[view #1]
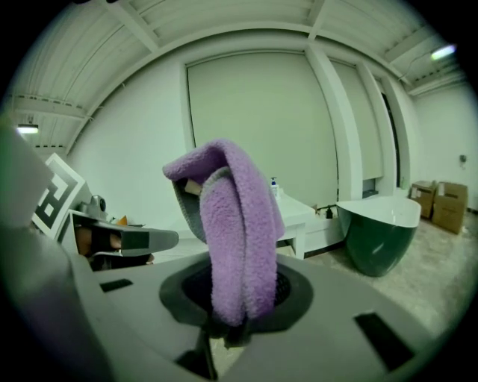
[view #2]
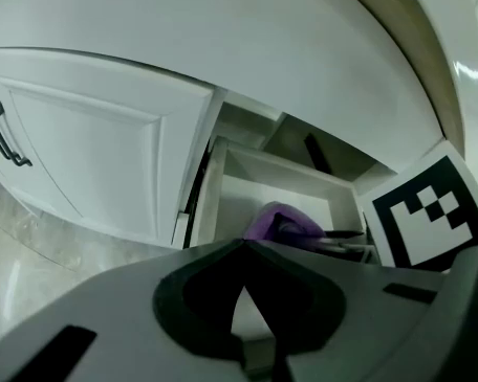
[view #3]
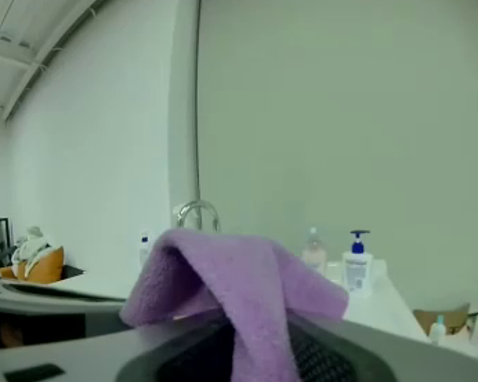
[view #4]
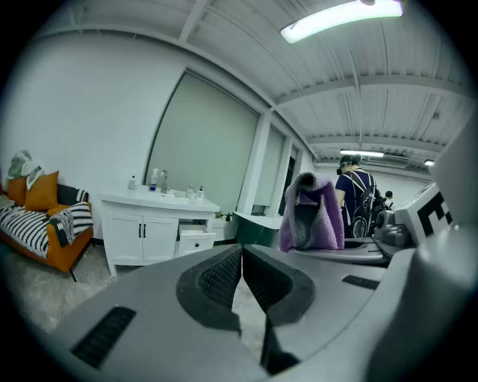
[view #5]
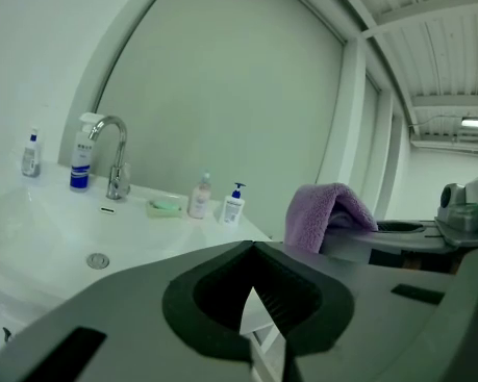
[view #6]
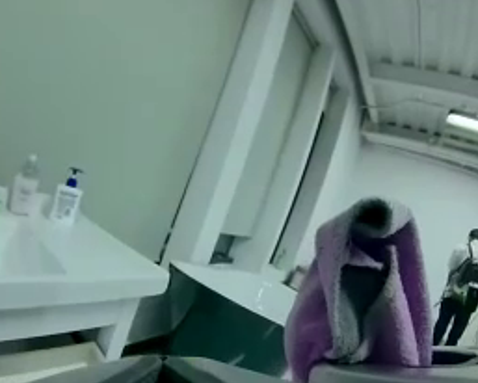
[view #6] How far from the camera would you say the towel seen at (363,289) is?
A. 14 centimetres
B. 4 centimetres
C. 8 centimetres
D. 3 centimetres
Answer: A.
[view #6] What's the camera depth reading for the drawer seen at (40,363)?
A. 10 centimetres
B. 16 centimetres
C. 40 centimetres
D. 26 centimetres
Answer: C.
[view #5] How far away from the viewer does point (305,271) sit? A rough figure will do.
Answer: 7 centimetres
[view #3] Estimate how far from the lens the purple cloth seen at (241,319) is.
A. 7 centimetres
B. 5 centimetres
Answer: A.
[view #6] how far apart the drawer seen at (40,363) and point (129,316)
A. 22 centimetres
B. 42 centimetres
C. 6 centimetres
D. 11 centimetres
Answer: A.
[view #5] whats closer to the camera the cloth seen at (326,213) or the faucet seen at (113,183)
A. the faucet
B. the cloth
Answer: B.
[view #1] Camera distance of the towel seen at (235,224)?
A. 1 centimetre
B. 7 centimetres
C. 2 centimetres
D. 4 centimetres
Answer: B.
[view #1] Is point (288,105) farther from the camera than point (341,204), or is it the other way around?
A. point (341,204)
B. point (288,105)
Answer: B.
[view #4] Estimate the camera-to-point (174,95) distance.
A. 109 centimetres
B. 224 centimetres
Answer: A.
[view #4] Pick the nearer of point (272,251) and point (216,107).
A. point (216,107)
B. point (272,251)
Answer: B.
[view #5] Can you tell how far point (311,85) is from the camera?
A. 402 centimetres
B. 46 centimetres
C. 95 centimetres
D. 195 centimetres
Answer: C.
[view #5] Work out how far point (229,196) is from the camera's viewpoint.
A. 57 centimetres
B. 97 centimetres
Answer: A.
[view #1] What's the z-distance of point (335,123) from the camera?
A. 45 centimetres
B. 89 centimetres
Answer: B.
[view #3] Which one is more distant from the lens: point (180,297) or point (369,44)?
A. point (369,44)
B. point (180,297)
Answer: A.
